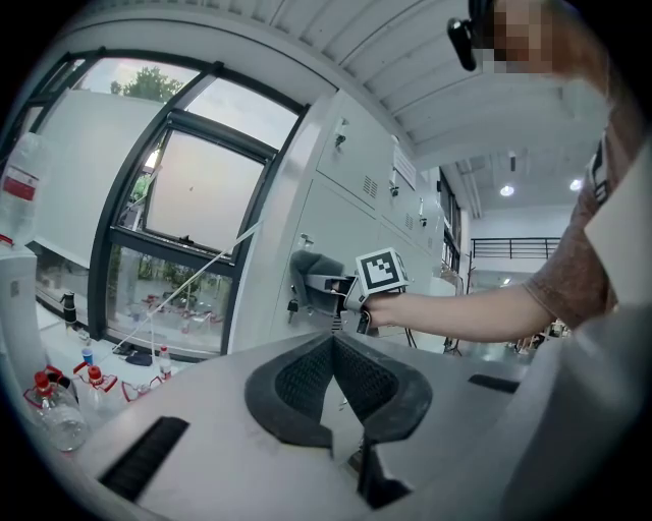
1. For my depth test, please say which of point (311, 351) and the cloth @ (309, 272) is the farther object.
The cloth @ (309, 272)
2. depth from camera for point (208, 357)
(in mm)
743 millimeters
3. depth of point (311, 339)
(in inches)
3.8 inches
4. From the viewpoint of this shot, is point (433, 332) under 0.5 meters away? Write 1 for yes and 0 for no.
1
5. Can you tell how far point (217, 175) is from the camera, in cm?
84.8 centimeters
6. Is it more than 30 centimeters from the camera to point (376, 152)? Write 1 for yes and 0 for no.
1
